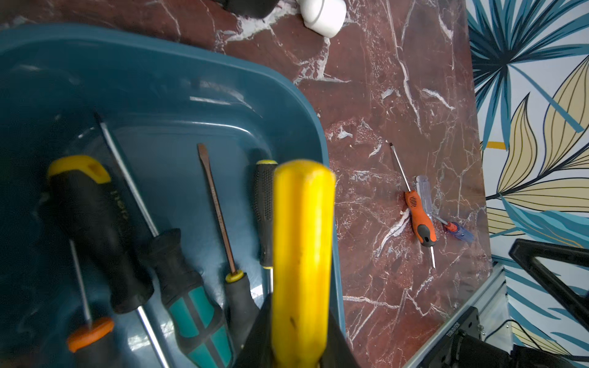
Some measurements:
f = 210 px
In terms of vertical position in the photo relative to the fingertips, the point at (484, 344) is further down.
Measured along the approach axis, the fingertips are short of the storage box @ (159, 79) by 0.062 m.
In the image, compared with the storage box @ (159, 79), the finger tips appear lower.
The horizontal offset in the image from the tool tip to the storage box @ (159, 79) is 0.074 m to the left.
